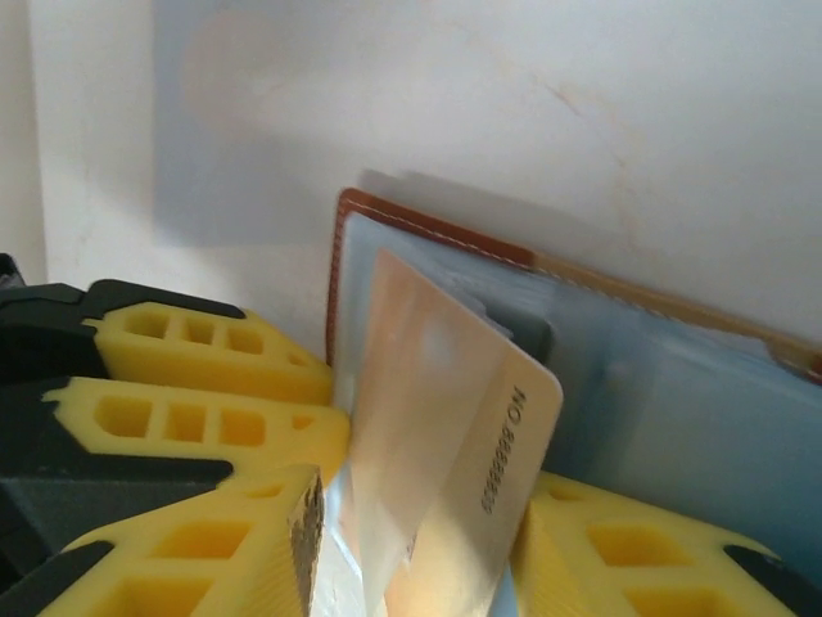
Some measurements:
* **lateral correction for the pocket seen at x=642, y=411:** right
